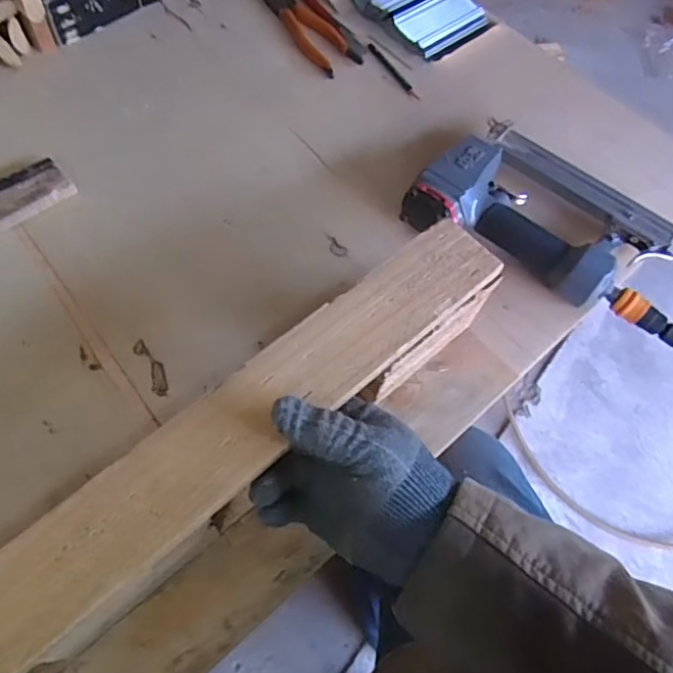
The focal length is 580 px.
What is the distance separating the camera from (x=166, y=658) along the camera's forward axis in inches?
15.38

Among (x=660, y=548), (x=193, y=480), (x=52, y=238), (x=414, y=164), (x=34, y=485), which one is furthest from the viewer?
(x=660, y=548)

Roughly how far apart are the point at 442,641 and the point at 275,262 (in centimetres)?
34.4

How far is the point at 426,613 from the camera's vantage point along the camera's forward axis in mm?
341

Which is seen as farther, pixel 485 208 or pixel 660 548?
pixel 660 548

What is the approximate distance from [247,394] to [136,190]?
309 millimetres

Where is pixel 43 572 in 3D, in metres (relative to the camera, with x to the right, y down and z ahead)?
(-0.157, 0.125, 0.313)

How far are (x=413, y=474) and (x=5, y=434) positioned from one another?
1.089 feet

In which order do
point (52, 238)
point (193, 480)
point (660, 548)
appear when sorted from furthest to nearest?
1. point (660, 548)
2. point (52, 238)
3. point (193, 480)

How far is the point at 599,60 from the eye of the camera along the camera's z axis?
5.214ft

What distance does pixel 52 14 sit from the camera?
0.616 metres

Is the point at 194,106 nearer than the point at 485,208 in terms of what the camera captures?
No

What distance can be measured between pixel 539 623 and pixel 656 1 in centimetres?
180.9

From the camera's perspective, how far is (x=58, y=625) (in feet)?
1.004

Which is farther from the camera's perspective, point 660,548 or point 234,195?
point 660,548

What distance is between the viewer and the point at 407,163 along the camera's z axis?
0.623m

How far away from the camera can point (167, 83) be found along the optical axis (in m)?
0.637

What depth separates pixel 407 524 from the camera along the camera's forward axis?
1.103 feet

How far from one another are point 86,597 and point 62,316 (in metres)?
0.277

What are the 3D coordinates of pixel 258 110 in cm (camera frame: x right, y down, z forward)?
(-8.7, -25.3, 63.0)

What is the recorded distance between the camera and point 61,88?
62.3cm

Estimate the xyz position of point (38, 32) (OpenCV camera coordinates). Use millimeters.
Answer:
(-341, -348, 626)

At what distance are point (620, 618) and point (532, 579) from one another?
4.3cm
